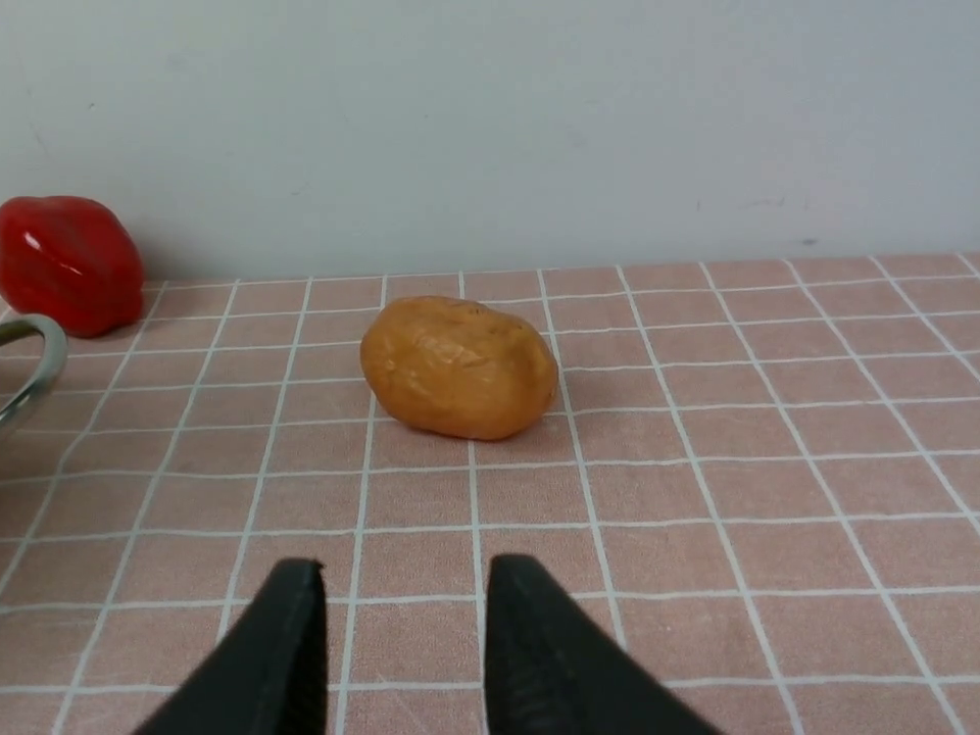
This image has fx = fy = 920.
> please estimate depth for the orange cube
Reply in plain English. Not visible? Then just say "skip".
skip
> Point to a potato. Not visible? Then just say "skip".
(458,364)
